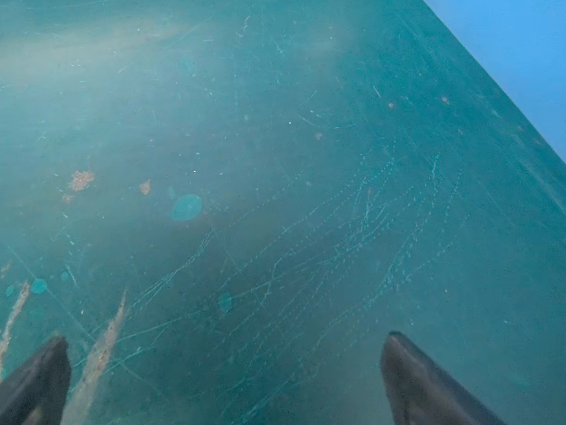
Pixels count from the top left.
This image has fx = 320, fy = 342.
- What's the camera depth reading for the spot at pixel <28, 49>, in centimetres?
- The spot at pixel <28, 49> sits about 20.9 centimeters away.
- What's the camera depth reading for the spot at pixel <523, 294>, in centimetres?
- The spot at pixel <523, 294> sits about 20.1 centimeters away.
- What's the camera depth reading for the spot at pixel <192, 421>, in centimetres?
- The spot at pixel <192, 421> sits about 14.5 centimeters away.
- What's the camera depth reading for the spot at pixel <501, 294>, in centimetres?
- The spot at pixel <501, 294> sits about 19.8 centimeters away.
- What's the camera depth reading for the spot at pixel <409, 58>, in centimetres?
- The spot at pixel <409, 58> sits about 26.9 centimeters away.
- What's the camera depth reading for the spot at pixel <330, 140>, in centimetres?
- The spot at pixel <330, 140> sits about 22.1 centimeters away.
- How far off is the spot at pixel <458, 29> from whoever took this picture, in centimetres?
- Roughly 29.7 centimeters.
